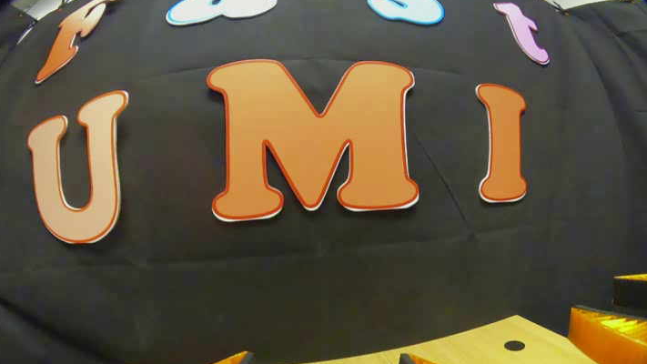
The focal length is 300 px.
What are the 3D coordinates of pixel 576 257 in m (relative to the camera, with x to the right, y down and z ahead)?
(0.852, 0.226, 0.673)

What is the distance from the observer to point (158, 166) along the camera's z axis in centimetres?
48.3

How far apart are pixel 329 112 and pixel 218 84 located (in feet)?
0.709

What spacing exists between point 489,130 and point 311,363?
2.478 ft

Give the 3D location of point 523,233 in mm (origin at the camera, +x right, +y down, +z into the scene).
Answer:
(533, 125, 634)

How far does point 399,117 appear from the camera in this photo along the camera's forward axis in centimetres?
56.0

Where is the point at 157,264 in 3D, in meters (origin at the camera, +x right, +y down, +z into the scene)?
(-0.329, 0.167, 0.485)

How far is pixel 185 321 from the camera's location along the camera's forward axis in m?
0.491

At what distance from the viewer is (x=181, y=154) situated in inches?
19.36

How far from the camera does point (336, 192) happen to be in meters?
0.545

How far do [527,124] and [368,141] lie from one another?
18.66 inches

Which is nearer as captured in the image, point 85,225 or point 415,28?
point 85,225

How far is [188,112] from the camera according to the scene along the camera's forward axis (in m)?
0.492

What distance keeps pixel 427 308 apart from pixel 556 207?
527mm

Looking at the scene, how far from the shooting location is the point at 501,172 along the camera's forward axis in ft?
2.026

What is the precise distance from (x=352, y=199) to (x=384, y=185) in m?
0.072

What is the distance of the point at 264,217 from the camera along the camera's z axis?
0.516m

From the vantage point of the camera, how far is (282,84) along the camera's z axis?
0.519m

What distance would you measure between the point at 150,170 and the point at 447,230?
24.36 inches
